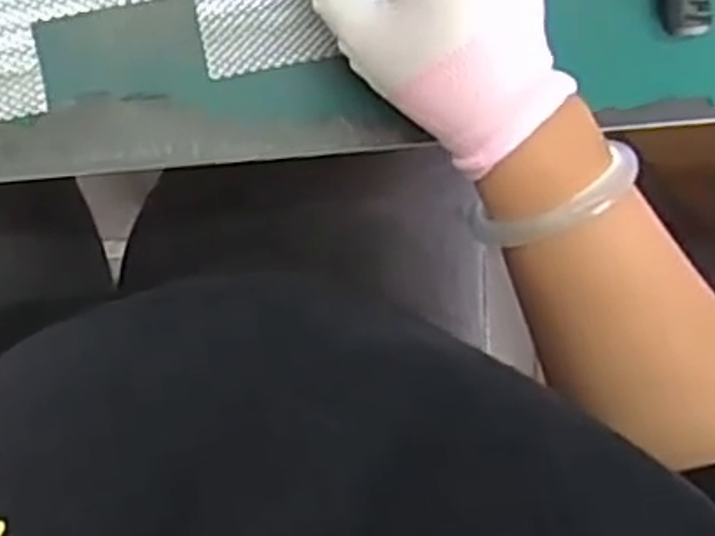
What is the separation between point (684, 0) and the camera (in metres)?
0.49

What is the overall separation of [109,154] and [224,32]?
0.08m

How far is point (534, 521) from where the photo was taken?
29.6 centimetres

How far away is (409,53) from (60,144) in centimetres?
16.2

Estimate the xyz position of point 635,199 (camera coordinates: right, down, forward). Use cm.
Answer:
(11.9, -3.2, 44.9)

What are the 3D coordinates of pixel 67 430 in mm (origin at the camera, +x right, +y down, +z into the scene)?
(-86, 47, 285)

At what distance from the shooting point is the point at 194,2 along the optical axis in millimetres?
434

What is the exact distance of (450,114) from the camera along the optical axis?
42.2cm

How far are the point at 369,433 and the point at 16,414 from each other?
4.20 inches

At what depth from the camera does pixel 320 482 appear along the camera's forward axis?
0.29 m

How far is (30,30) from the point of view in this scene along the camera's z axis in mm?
414

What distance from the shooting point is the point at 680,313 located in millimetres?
446

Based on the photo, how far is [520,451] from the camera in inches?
12.50

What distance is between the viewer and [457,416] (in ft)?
1.06

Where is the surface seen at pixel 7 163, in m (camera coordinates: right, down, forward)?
(-0.158, -0.047, 0.421)

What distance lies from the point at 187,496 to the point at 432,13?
0.23 meters
